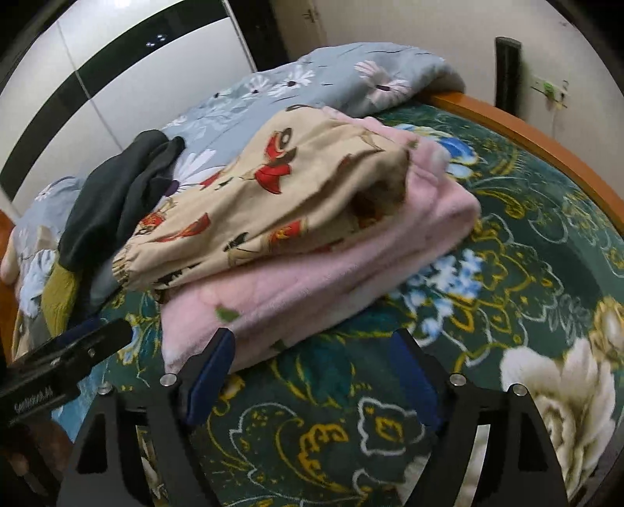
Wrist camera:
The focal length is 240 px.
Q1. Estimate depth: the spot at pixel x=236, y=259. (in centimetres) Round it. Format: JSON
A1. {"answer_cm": 15}

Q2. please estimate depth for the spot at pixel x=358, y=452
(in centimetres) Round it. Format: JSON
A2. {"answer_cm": 14}

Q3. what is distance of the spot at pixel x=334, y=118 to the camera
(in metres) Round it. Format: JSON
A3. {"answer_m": 0.15}

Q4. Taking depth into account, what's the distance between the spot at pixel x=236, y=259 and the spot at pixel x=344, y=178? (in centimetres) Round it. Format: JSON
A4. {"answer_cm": 8}

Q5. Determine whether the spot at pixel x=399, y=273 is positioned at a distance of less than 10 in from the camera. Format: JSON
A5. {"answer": true}

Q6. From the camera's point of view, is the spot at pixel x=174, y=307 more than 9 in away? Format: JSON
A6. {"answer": false}

